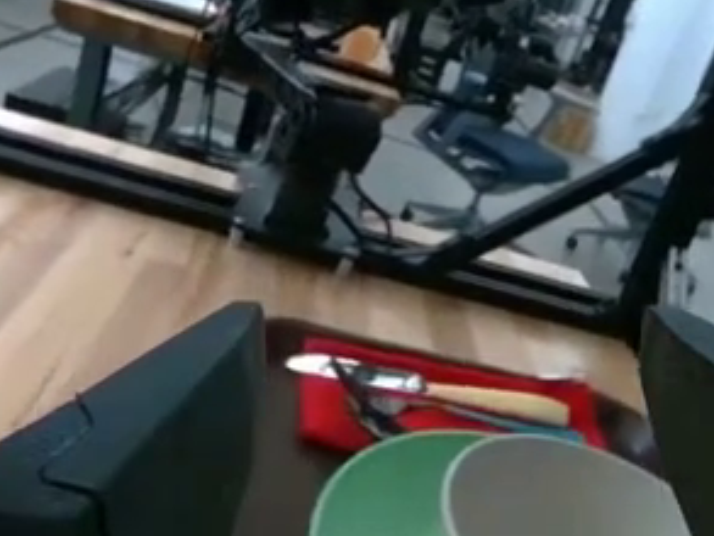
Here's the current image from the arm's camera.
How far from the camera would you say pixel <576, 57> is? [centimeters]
about 488.5cm

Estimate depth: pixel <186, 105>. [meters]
about 3.222m

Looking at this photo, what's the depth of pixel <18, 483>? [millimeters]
about 63mm

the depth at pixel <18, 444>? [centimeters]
about 7.0cm

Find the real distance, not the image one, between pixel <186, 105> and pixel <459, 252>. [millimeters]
about 2645mm

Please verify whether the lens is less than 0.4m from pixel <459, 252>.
no

